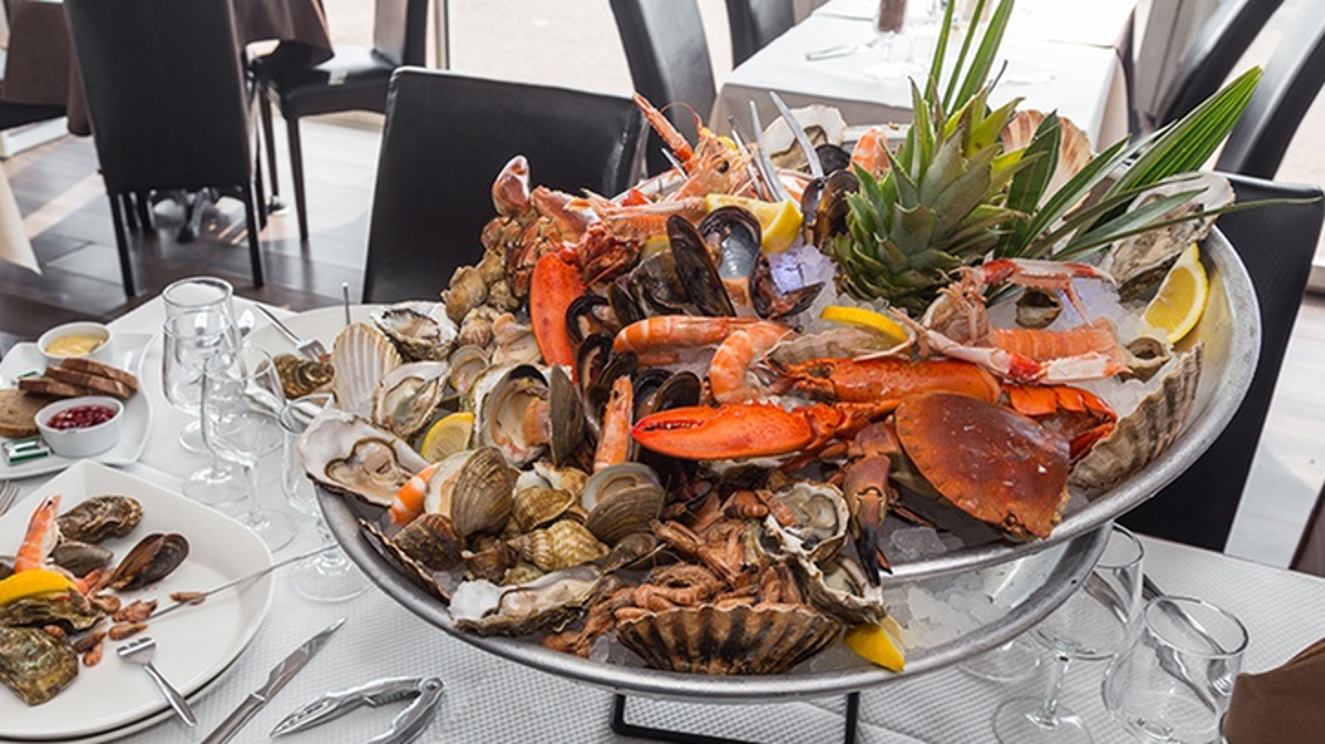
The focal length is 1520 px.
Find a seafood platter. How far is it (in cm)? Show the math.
Pixel: (783, 404)
Edges: (322, 499), (1250, 309)
Apparent size = √((1250 − 322)² + (499 − 309)²) = 947 px
True size ≈ 57.8 cm
Depth = focal length × true size ÷ apparent size = 1520 × 57.8 ÷ 947 = 92.8 cm
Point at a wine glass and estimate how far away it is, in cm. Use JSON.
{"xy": [1159, 717], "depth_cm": 90.2}
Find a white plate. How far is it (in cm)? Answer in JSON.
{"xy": [110, 679], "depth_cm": 103.7}
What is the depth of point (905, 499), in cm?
90.6
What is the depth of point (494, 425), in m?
0.970
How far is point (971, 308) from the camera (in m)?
0.919
